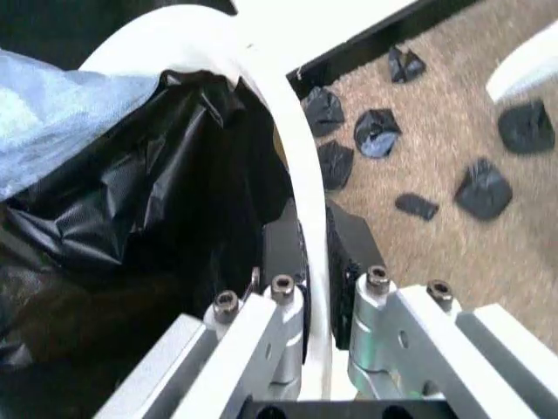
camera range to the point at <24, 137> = 16.1 centimeters.
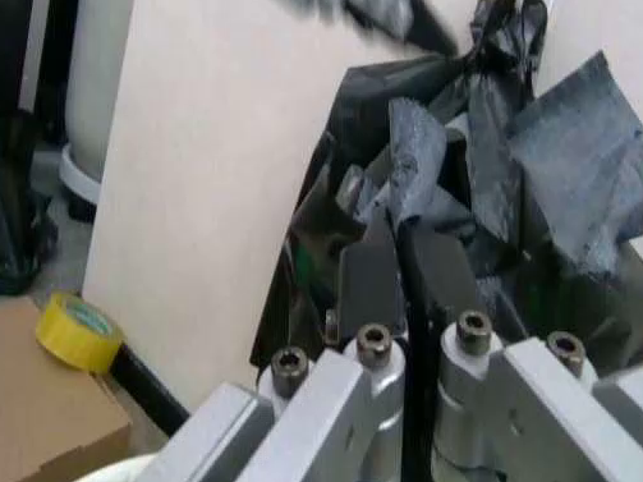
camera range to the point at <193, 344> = 67.7 centimeters.
